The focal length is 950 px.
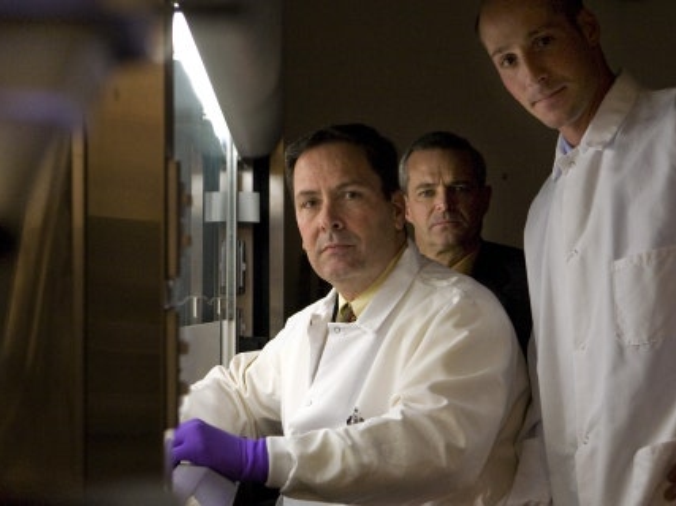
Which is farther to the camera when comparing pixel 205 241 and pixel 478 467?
pixel 205 241

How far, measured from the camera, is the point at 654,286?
115 centimetres

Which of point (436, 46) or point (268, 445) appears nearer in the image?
point (268, 445)

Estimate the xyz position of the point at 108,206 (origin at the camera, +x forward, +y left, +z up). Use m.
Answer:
(0.36, 0.09, 0.02)

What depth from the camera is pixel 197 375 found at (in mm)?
1465

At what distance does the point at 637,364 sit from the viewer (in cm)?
117

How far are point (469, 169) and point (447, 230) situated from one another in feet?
0.51

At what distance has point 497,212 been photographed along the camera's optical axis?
2.64 m

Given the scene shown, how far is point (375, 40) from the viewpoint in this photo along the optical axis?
2.61 meters

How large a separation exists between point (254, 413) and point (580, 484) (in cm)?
50

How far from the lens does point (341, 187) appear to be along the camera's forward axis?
139cm

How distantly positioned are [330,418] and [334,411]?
11mm

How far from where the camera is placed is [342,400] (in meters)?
1.26

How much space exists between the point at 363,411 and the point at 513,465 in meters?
0.23

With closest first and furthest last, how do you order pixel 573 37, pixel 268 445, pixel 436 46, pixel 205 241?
pixel 268 445 < pixel 573 37 < pixel 205 241 < pixel 436 46

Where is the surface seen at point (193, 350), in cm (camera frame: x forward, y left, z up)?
(134, 20, -14)

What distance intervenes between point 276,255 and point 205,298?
75 cm

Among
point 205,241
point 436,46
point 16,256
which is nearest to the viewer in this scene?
point 16,256

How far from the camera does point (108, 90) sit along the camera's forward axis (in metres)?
0.35

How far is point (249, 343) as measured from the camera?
2190 mm

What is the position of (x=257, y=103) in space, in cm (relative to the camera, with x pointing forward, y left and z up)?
(148, 13, 23)

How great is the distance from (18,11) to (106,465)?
0.17m

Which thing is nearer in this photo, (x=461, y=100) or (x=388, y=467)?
(x=388, y=467)
